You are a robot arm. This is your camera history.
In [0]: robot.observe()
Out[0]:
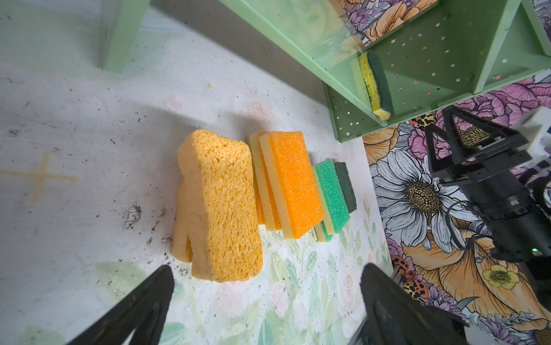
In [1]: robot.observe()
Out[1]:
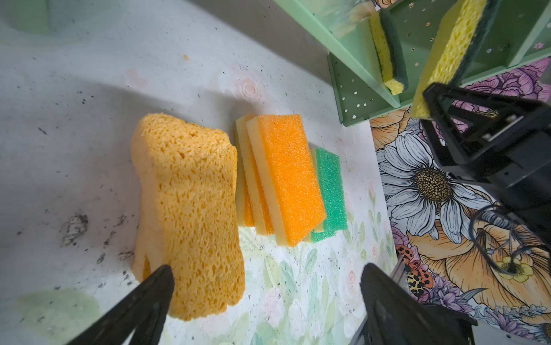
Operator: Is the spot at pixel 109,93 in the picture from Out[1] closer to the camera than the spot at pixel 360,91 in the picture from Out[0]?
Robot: Yes
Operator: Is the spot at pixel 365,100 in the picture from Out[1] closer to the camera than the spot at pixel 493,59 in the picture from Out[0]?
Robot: No
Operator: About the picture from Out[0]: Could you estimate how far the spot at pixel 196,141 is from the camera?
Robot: Around 15.2 cm
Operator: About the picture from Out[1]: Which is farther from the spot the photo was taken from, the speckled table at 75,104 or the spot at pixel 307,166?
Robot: The spot at pixel 307,166
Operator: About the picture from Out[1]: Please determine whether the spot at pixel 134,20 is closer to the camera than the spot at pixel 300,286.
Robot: Yes
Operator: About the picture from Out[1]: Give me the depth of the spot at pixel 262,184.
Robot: Around 18.6 cm
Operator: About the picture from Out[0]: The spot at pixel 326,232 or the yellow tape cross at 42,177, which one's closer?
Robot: The yellow tape cross at 42,177
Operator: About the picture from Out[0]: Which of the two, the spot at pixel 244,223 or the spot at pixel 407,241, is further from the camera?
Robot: The spot at pixel 407,241
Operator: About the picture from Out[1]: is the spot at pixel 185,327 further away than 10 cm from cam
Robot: Yes
